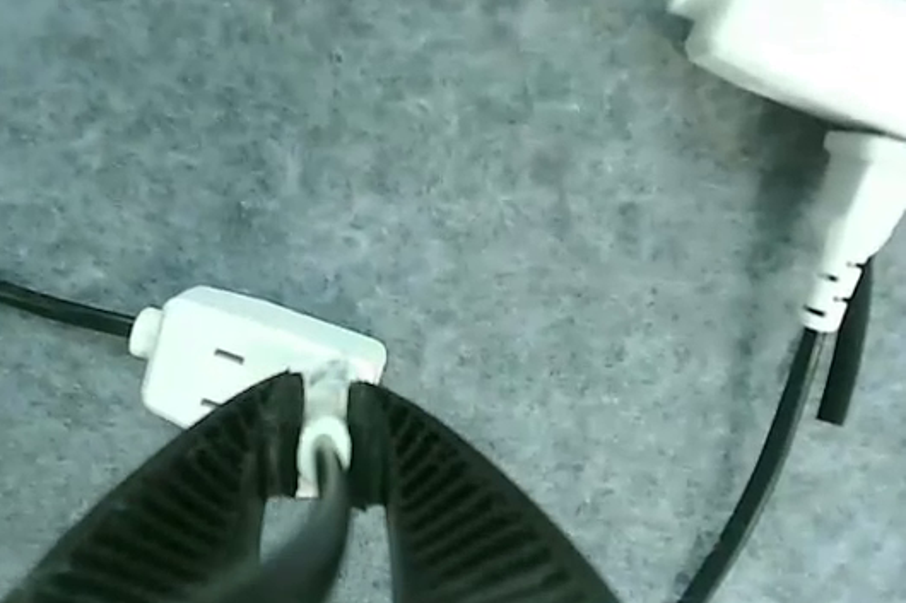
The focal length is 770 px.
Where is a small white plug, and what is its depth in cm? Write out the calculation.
Pixel: (862, 204)
Endpoints: (849, 301), (871, 135)
Span in pixels = √((871 − 849)² + (301 − 135)²) = 167 px
Actual span ≈ 3.3 cm
Depth = focal length × actual span ÷ span in pixels = 770 × 3.3 ÷ 167 = 15.2 cm
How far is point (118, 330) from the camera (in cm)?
18.3
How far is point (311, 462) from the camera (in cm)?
12.1
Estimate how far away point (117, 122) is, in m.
0.176
